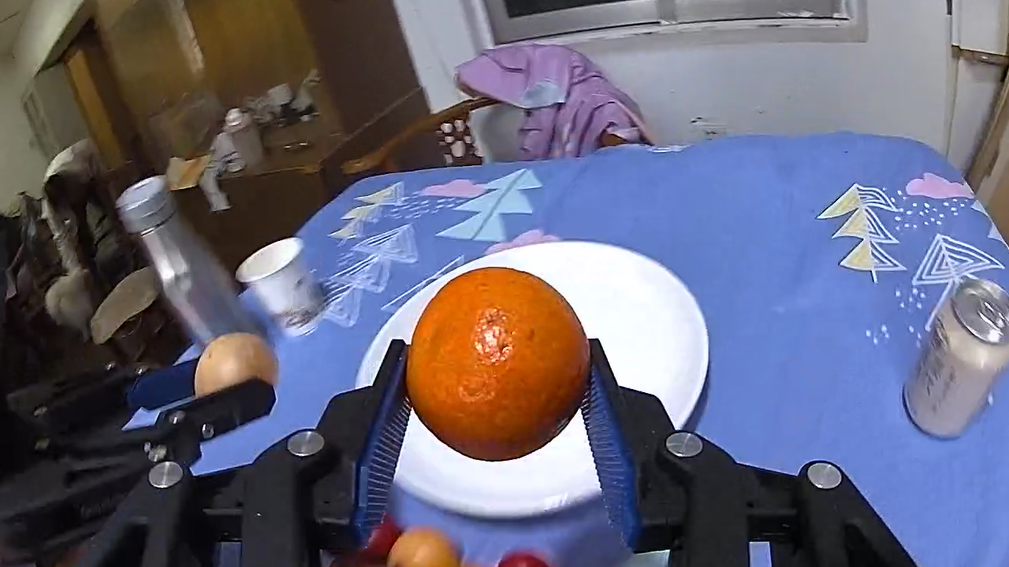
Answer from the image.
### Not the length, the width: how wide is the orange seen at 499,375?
Around 4.2 cm

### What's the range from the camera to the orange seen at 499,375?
Around 10.1 cm

